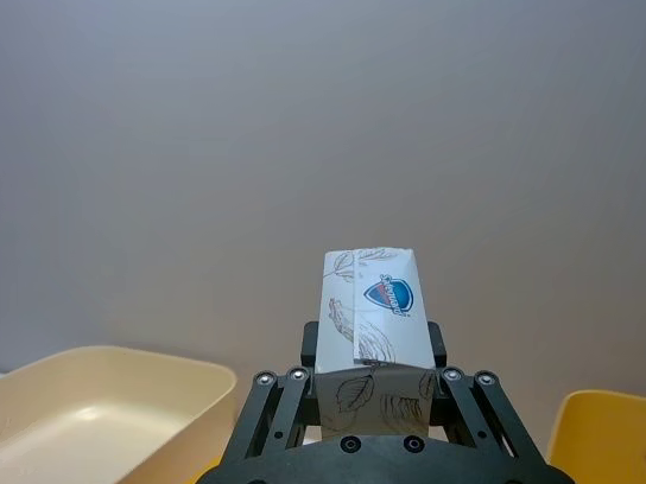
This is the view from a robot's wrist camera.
| proximity winner pixel <84, 164> vs pixel <581, 456> | pixel <581, 456> |
| proximity winner pixel <52, 293> vs pixel <291, 96> | pixel <291, 96> |
| proximity winner pixel <559, 447> vs pixel <166, 383> | pixel <559, 447> |
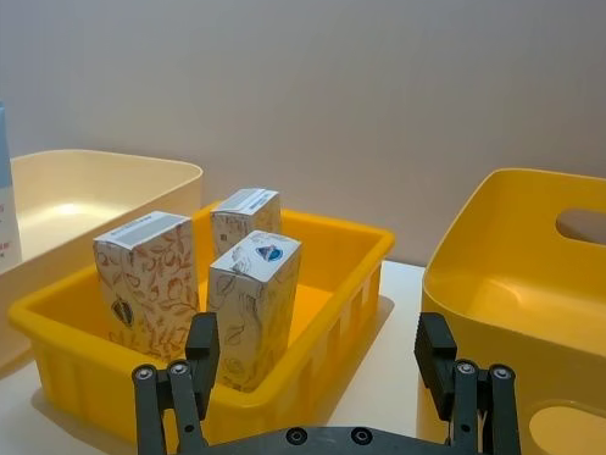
| proximity winner pixel <315, 121> vs pixel <598, 150> | pixel <598, 150> |
| proximity winner pixel <199, 360> vs pixel <368, 183> | pixel <199, 360> |
| proximity winner pixel <100, 453> vs pixel <187, 93> | pixel <100, 453> |
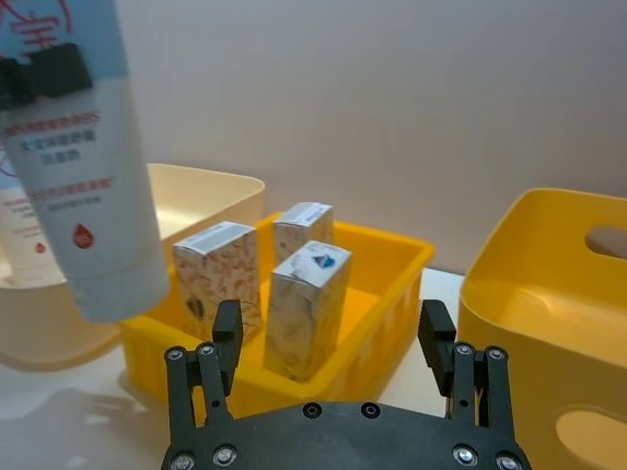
| proximity winner pixel <387, 459> vs pixel <46, 1> | pixel <387, 459> |
| proximity winner pixel <584, 312> vs pixel <31, 187> | pixel <31, 187> |
| proximity winner pixel <317, 343> vs pixel <517, 223> | pixel <317, 343> |
